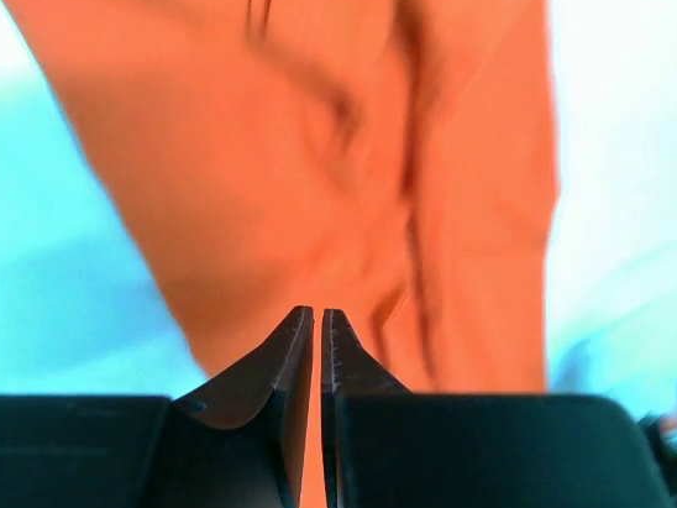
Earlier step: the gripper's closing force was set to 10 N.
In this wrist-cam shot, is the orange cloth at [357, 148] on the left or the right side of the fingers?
right
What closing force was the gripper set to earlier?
10 N
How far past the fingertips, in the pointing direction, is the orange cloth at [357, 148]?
96mm
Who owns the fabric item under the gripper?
Can't tell from the photo.
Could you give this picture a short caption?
Gripper above rumpled orange fabric
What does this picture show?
A dark two-fingered gripper is in front of a creased, blurry orange fabric item lying on a pale white and light-blue background.
